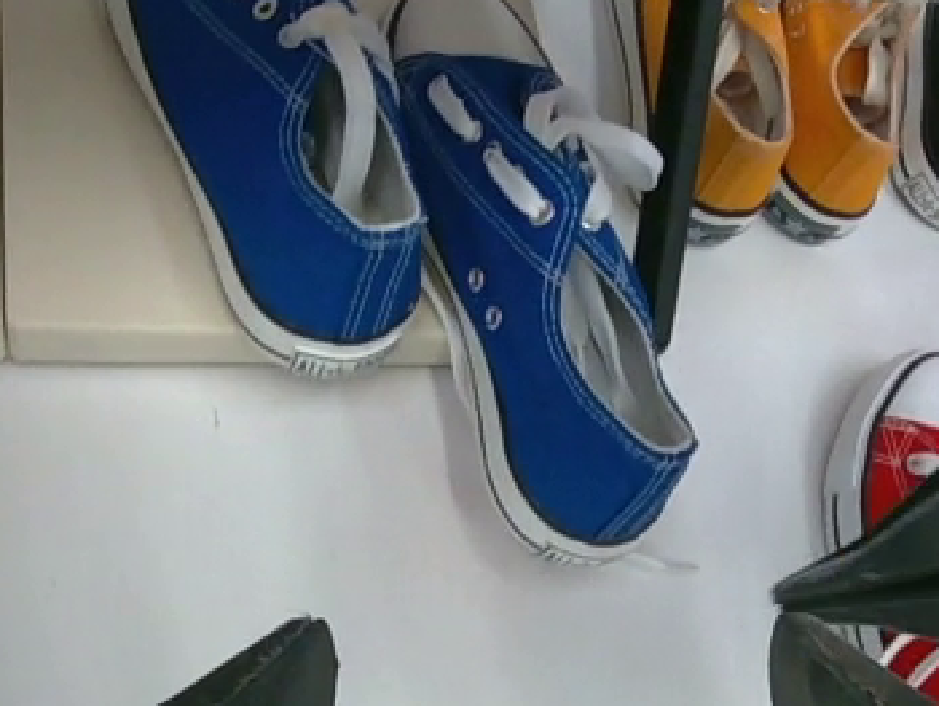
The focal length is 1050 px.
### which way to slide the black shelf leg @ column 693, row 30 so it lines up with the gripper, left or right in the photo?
left

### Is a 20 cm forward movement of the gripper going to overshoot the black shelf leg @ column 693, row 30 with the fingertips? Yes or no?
no

